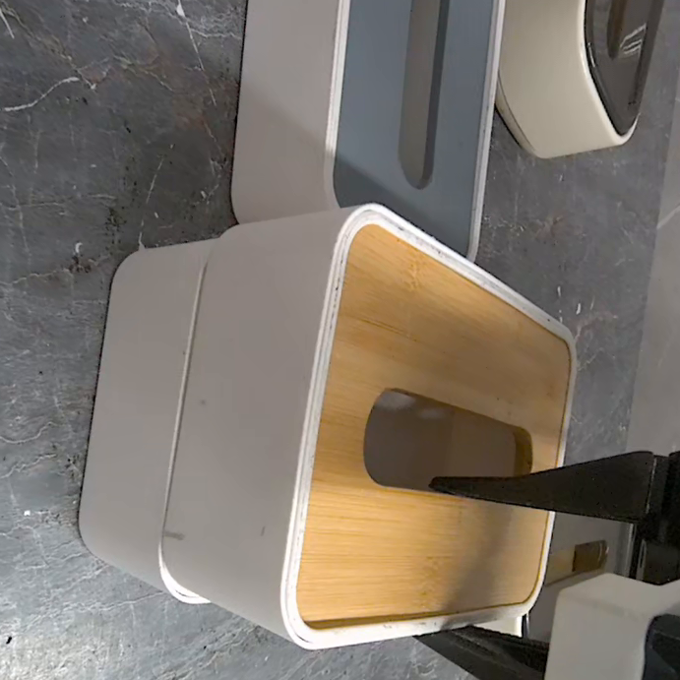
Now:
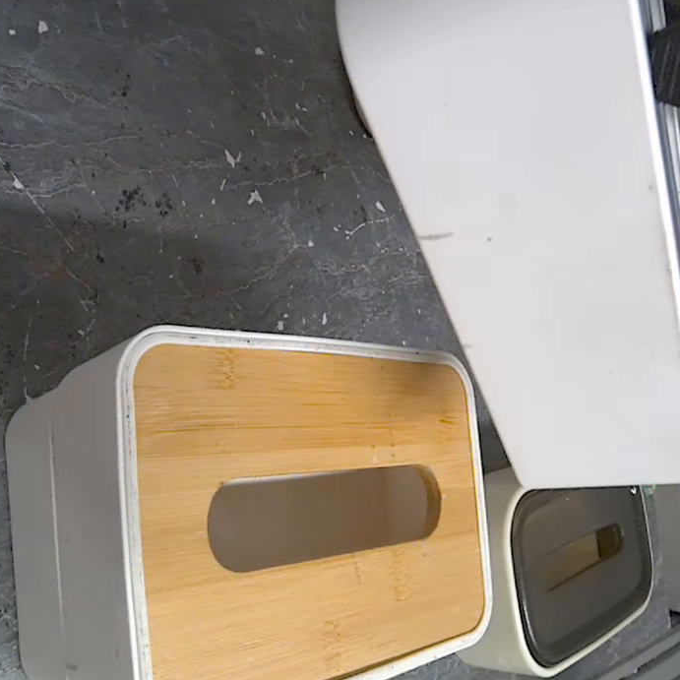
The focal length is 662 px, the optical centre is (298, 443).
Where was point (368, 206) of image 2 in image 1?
hidden
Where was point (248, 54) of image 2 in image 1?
out of view
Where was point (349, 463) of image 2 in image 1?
[478, 408]
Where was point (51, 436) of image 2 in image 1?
[198, 289]
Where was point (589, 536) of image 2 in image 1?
[571, 549]
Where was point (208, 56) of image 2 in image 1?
out of view
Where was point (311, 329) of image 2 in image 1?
hidden
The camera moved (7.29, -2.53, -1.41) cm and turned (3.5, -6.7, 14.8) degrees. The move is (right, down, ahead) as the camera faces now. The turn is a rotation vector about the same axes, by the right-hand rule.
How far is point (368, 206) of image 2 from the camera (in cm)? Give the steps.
Same point in image 1: hidden, so can't triangulate
Depth ≈ 44.9 cm
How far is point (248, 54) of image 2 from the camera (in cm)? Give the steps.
Same point in image 1: out of view, so can't triangulate
Depth ≈ 39.6 cm
